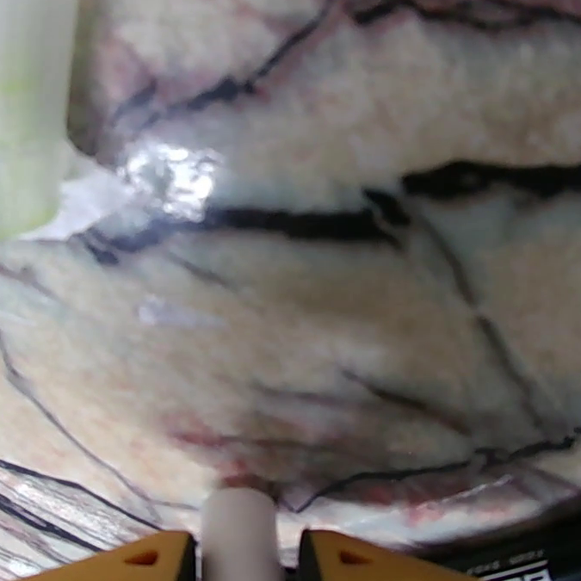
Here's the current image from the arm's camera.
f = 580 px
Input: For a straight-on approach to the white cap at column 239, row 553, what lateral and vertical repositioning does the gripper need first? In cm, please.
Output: You'd go 0.4 centimetres left and 0.7 centimetres down.
